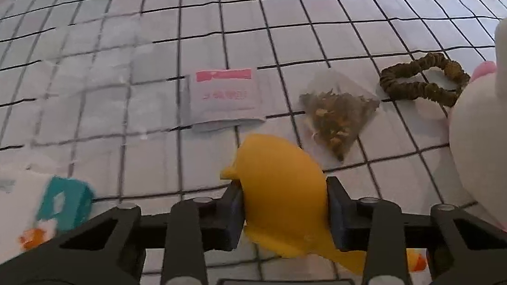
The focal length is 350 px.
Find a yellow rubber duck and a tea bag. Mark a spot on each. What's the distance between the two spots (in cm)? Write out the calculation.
Yellow rubber duck: at (280, 186), depth ≈ 12.7 cm
Tea bag: at (338, 117), depth ≈ 22.3 cm
Gap in the image plane ≈ 4.2 cm
Depth gap = 22.3 - 12.7 = 9.6 cm
Distance = √(gap in the image plane² + depth gap²) = √(4.2² + 9.6²) = 10.5 cm
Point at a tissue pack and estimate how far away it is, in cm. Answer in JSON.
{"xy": [36, 209], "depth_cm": 15.0}
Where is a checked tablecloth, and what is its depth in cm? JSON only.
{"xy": [243, 16], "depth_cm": 30.4}
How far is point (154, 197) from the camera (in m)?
0.19
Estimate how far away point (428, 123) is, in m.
0.23
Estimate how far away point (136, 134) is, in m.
0.21
